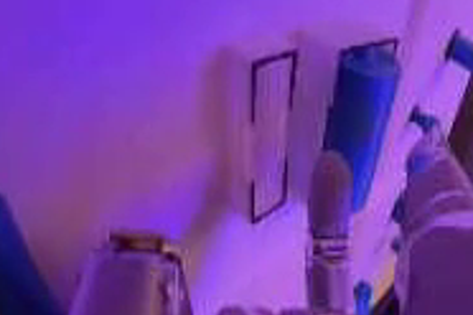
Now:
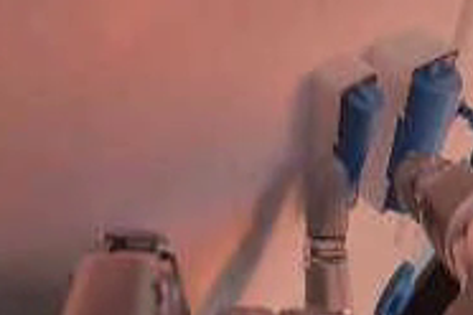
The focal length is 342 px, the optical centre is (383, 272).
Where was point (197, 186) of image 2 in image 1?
[91, 164]
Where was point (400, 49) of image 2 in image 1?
[337, 33]
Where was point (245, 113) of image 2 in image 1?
[146, 85]
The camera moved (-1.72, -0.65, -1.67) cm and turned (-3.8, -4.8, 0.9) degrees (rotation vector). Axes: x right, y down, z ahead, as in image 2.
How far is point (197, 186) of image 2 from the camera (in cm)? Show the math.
Match in image 1: (91, 164)
Lens distortion: too large to triangulate
Depth ≈ 9.1 cm
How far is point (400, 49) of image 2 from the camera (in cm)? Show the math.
Match in image 1: (337, 33)
Lens distortion: too large to triangulate
Depth ≈ 12.9 cm
